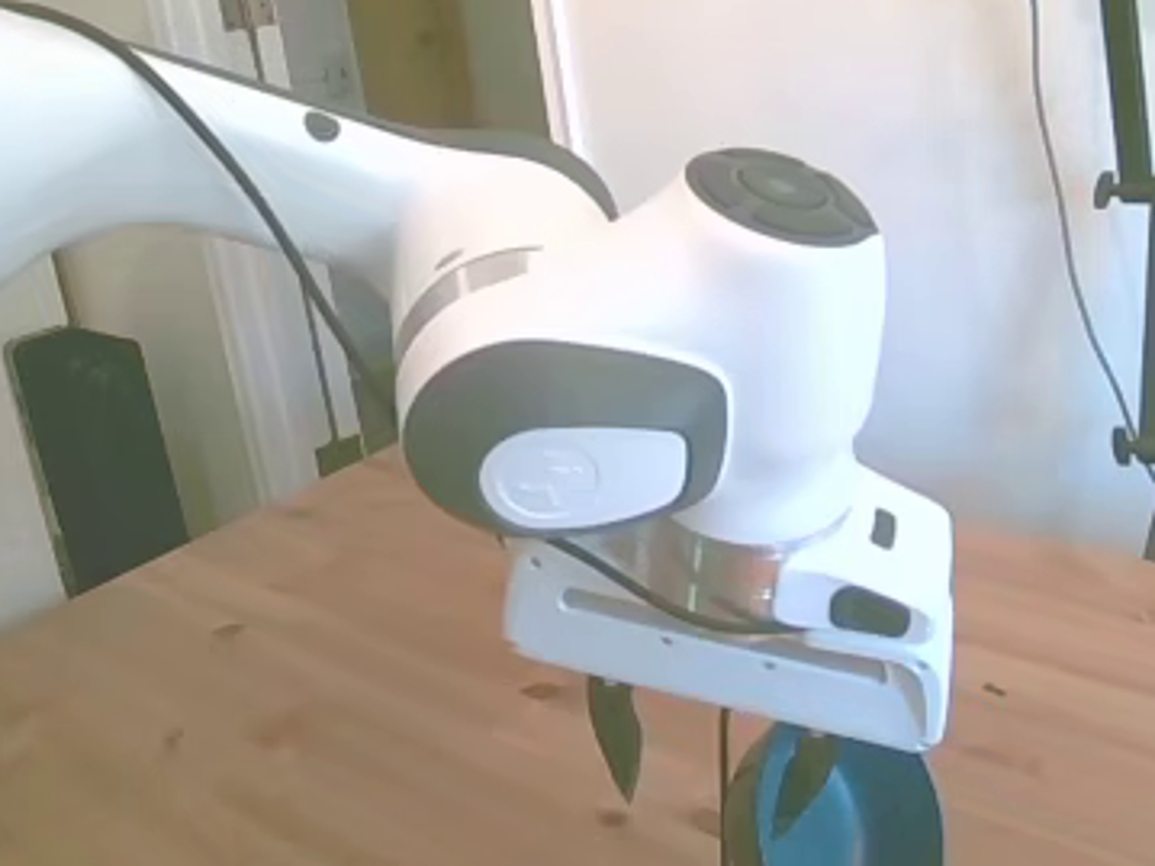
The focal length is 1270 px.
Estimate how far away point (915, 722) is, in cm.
52.9
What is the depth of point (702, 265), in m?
0.416
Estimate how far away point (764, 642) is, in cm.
53.3
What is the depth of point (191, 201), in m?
0.467
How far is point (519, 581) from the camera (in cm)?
54.9
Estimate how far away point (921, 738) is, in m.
0.533
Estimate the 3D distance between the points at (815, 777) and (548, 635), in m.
0.138
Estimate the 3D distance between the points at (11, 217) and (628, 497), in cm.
21.0
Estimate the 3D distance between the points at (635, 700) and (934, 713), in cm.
13.8
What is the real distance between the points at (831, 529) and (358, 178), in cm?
22.6
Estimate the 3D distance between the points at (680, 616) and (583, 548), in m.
0.051
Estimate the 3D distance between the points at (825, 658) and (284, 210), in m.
0.285
